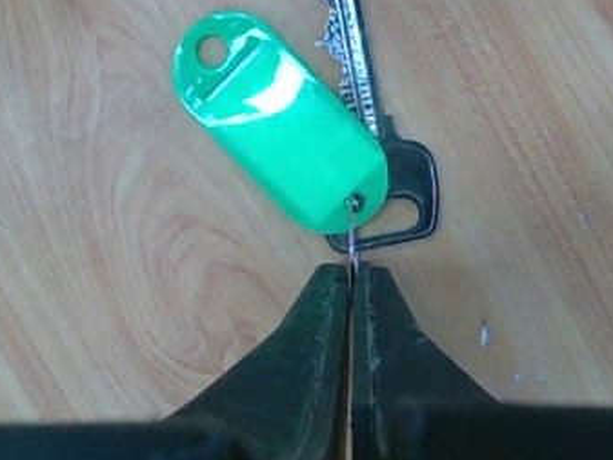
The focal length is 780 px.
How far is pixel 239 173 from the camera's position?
15.1 cm

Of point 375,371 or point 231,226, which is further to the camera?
point 231,226

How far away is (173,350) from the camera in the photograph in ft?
0.513

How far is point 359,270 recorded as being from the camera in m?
0.143

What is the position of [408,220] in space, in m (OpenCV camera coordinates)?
(0.020, -0.002, 0.150)

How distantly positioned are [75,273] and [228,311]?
0.101ft

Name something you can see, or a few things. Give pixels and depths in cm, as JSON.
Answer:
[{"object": "green tag", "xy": [284, 130], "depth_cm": 14.1}]

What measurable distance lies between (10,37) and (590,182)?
11.5 centimetres

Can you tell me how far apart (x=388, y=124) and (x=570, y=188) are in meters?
0.037

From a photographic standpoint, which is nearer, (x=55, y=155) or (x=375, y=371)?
(x=375, y=371)

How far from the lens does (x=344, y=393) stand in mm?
92

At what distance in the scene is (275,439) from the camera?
0.244 feet

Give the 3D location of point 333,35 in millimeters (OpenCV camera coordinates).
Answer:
(5, -37, 146)

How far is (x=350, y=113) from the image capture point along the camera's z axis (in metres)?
0.143

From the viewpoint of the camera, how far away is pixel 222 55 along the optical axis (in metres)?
0.147

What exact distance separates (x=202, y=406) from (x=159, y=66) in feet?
0.272

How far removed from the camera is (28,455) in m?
0.035
